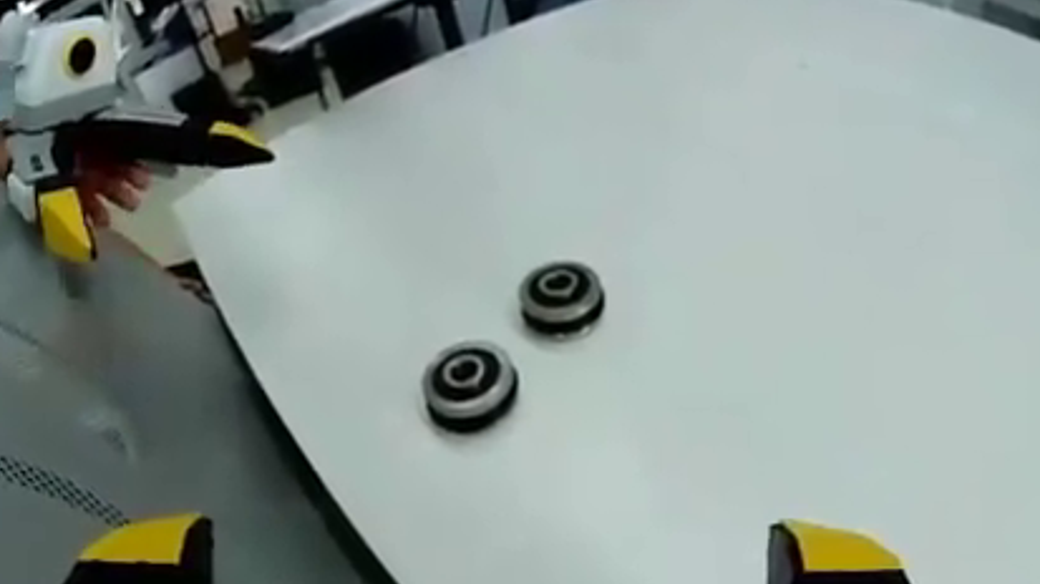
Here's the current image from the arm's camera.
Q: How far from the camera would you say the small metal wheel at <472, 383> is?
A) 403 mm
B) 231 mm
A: B)
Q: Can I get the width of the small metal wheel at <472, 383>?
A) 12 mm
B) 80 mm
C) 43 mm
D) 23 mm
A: C)
